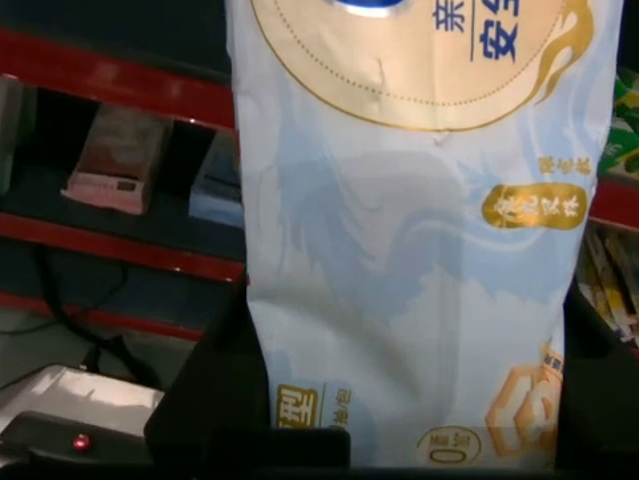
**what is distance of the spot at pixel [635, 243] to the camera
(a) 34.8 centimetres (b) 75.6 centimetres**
(b)

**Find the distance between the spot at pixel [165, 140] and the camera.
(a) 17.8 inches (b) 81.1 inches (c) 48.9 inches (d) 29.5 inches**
(d)

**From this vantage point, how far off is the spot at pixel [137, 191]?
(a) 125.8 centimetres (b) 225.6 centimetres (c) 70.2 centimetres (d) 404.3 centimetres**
(c)

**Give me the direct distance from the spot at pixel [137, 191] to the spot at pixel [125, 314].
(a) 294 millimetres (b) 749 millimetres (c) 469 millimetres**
(c)

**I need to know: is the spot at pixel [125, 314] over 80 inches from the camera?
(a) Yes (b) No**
(b)

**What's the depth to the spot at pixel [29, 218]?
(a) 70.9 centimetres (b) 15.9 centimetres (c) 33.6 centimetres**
(a)

